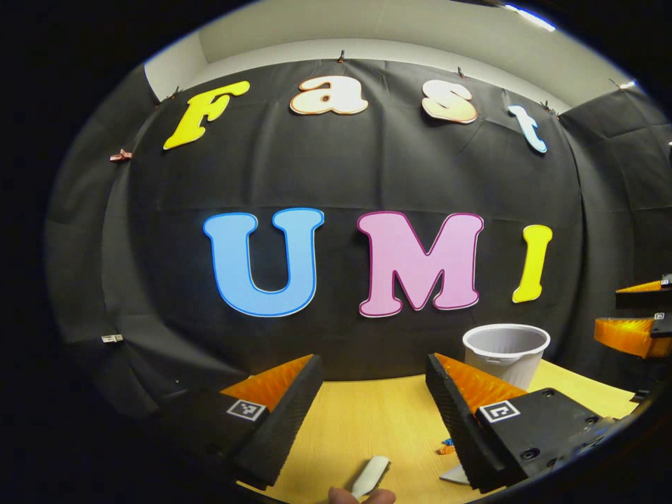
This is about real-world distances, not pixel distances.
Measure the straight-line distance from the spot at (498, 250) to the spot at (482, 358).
35 cm
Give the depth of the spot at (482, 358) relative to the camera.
33 cm
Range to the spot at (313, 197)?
54 cm
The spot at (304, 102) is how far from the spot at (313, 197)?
39 cm
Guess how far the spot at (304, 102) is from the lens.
56 cm
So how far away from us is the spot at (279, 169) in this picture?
55 cm
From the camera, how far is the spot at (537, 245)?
50 cm
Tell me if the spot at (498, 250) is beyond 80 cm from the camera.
Nope
